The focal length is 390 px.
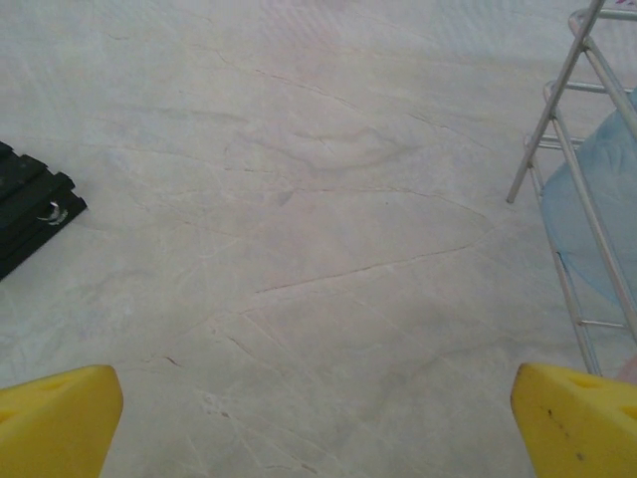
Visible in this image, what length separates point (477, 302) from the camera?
163 mm

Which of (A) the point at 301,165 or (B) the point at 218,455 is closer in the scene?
(B) the point at 218,455

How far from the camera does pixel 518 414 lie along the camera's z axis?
0.302ft

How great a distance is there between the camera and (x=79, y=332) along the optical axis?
0.464ft

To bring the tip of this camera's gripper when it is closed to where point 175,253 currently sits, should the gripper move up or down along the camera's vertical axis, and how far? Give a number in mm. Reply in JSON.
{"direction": "up", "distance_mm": 30}

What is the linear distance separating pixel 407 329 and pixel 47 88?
236 millimetres

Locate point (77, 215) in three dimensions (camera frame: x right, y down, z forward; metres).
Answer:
(-0.104, -0.011, 0.171)

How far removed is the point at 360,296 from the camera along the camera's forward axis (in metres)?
0.160

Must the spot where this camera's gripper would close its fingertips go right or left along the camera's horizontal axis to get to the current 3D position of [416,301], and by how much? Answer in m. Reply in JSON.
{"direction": "right", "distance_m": 0.042}

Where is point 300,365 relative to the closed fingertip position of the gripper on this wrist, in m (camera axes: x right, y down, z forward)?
(-0.005, 0.010, 0.049)

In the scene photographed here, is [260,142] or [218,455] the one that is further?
[260,142]

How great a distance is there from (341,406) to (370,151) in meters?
0.133

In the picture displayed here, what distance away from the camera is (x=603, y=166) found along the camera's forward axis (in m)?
0.131

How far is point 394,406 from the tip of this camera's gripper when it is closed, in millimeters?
56

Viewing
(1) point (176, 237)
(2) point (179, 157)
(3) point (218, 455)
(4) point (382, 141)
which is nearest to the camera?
(3) point (218, 455)

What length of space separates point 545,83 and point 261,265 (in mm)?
239

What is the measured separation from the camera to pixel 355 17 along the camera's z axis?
305mm

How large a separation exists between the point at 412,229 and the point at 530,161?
61 mm

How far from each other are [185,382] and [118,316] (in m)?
0.038

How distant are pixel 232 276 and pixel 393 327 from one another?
6.8cm

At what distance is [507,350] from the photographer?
0.497ft

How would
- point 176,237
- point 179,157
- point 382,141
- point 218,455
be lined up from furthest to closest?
point 382,141 → point 179,157 → point 176,237 → point 218,455

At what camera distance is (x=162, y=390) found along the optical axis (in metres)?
0.132

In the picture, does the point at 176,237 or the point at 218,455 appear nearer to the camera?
the point at 218,455

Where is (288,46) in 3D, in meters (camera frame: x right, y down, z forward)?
(-0.017, -0.135, 0.271)

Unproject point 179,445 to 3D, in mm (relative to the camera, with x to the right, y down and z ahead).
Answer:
(-42, 65, 123)

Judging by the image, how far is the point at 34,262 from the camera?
15.6cm
